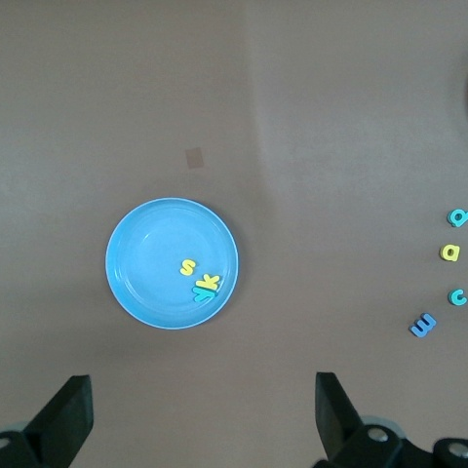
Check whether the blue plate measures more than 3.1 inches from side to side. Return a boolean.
true

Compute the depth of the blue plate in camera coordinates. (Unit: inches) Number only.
22.9

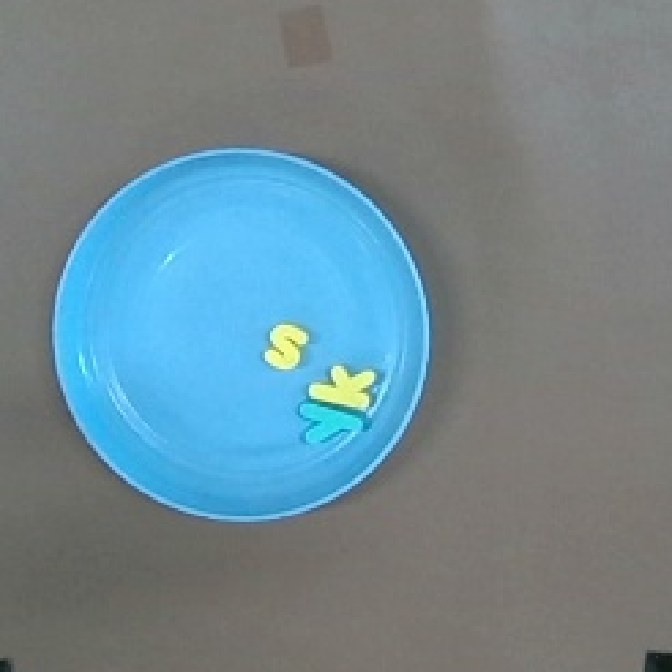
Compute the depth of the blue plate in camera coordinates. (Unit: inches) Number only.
22.6

